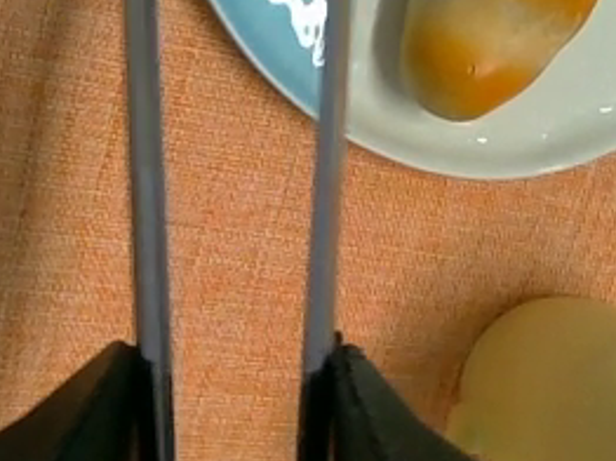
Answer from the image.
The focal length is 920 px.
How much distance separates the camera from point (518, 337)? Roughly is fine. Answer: approx. 287 mm
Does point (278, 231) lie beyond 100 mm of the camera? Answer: yes
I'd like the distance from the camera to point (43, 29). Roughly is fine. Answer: approx. 235 mm
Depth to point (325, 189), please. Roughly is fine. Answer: approx. 266 mm
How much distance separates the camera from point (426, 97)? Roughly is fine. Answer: approx. 248 mm
